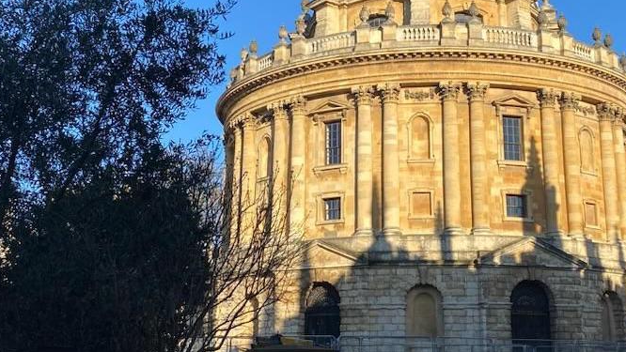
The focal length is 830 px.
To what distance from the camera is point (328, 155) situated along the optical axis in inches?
1572

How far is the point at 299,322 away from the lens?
37549 millimetres

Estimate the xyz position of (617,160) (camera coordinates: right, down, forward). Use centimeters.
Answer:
(1520, -74, 4035)

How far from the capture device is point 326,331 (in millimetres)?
37171

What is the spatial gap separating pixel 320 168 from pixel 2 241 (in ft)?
92.6

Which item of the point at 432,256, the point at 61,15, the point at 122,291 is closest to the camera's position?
the point at 122,291

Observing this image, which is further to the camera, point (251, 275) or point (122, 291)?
point (251, 275)

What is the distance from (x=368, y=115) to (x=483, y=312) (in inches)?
403

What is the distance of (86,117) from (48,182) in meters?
1.21

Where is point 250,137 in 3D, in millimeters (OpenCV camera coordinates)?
(-3209, -2018, 43090)

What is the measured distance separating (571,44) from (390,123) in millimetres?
10249

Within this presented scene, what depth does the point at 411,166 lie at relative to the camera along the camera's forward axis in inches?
1485

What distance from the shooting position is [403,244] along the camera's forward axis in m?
36.0

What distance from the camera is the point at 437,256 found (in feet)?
117

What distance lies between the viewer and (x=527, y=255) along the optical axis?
1400 inches

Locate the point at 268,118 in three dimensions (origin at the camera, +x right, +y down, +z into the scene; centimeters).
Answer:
(-225, -294, 4222)

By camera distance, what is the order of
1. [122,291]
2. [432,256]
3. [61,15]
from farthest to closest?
1. [432,256]
2. [61,15]
3. [122,291]

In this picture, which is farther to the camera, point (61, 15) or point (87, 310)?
point (61, 15)

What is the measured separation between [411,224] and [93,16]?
25.9 meters

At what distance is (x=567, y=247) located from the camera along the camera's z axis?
3641cm

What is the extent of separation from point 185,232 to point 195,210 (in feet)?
2.32

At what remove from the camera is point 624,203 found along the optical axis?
40.8 metres

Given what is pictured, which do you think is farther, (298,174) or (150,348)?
(298,174)
